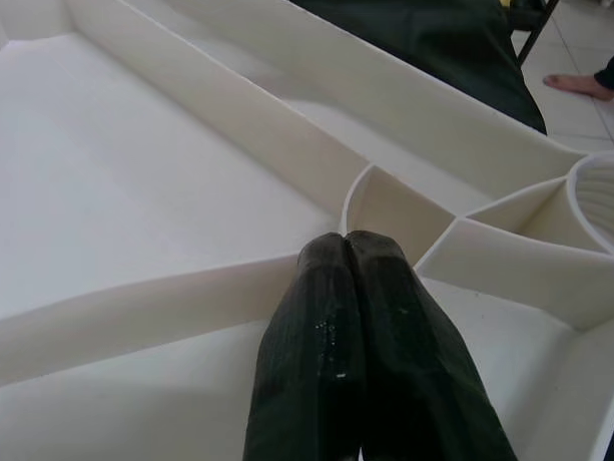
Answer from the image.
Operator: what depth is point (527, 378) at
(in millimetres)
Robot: I'd say 112 millimetres.
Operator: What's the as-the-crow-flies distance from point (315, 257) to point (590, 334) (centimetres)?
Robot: Estimated: 8.6 centimetres.
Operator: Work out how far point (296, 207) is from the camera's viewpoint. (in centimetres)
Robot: It's 13.6 centimetres away.
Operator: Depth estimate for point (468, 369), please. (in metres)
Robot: About 0.064 metres from the camera.
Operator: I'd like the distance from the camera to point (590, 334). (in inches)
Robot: It's roughly 4.2 inches from the lens.
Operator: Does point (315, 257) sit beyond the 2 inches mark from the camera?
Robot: Yes
